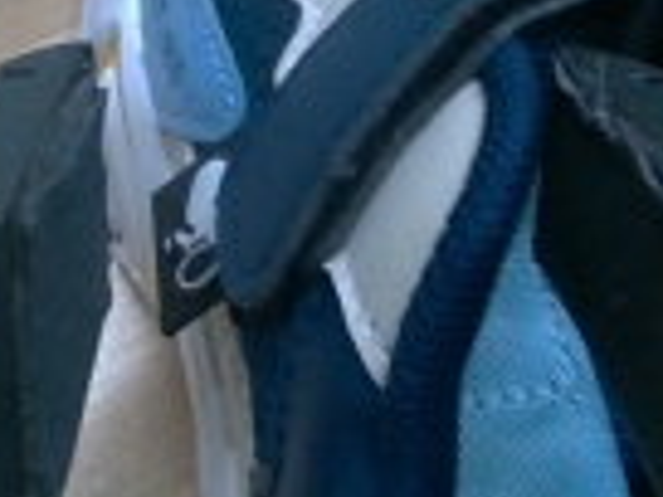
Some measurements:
Prompt: Of the surface at (17, 231) and the surface at (324, 275), is the latter farther from the camera? Reply YES or NO.
Response: YES.

Prompt: distance camera the surface at (606, 314)
(in millimetres) No need to be exact.
Response: 93mm.

Prompt: Please tell me the depth of the surface at (275, 421) as seen from the camera. (in millimetres) No need to be exact.
Response: 104mm.

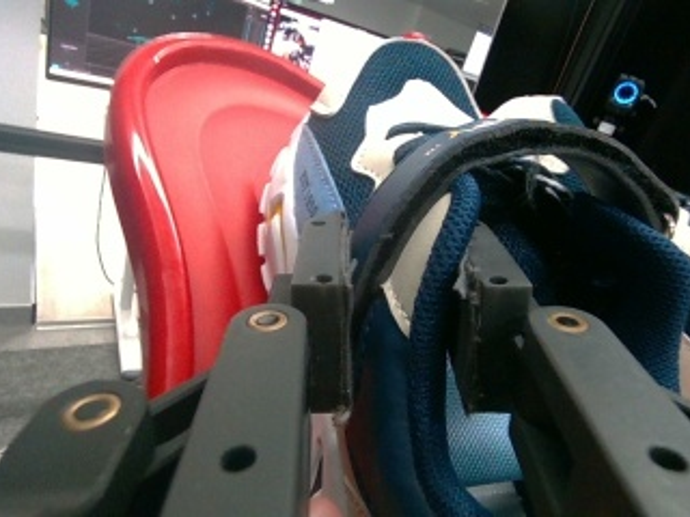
Prompt: Of the surface at (11, 31) and the surface at (302, 326), is the latter farther from the camera? Reply YES or NO.
Response: NO.

Prompt: distance camera the surface at (76, 65)
(in millimetres) No need to be exact.
Response: 1262mm.

Prompt: Please tell me the depth of the surface at (100, 52) as seen from the camera. (in millimetres) No need to be exact.
Response: 1280mm.

